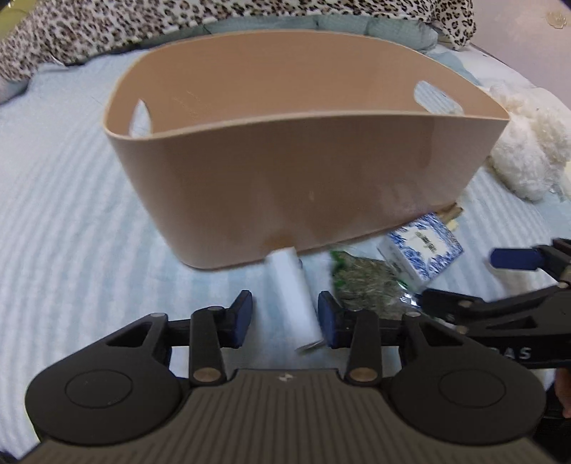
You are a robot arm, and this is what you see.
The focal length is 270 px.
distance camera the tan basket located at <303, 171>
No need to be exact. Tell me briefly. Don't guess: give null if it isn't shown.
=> In camera coordinates, the tan basket located at <303, 171> has a depth of 12 centimeters.
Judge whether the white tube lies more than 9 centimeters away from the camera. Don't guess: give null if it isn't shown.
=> yes
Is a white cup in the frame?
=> no
